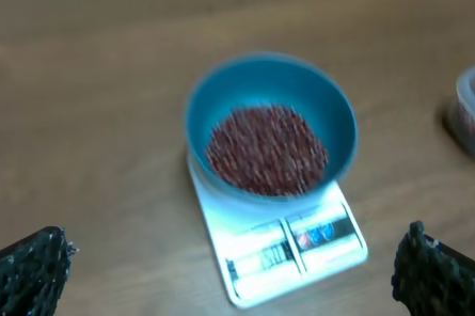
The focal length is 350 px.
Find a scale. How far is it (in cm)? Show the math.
Pixel: (287, 242)
Opposite edges: (209, 233), (340, 191)
Apparent size = sqrt((340 - 209)^2 + (233 - 191)^2) = 138 px
Physical size ≈ 15.2 cm
Distance = focal length * physical size / apparent size = 350 * 15.2 / 138 = 38.6 cm
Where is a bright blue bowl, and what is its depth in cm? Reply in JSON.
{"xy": [266, 77], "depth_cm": 40.0}
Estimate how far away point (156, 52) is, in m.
0.518
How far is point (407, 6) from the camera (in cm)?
62.4
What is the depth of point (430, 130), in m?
0.473
